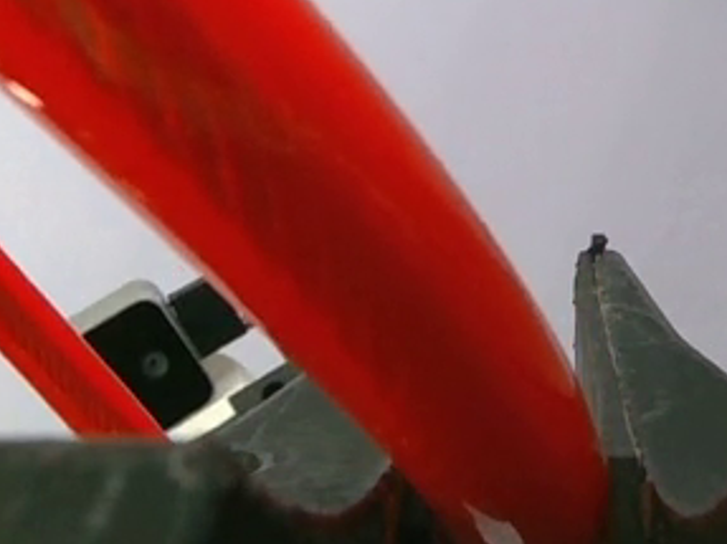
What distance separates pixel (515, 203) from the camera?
81.0 cm
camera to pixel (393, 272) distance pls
6.8 cm
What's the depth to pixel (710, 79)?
84.1 cm
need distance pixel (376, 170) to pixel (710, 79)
83.6 cm
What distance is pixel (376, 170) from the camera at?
6.6 cm
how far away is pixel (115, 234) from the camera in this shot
77.2 cm
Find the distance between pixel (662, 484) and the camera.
7.1 cm
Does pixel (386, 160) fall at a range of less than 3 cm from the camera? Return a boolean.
false
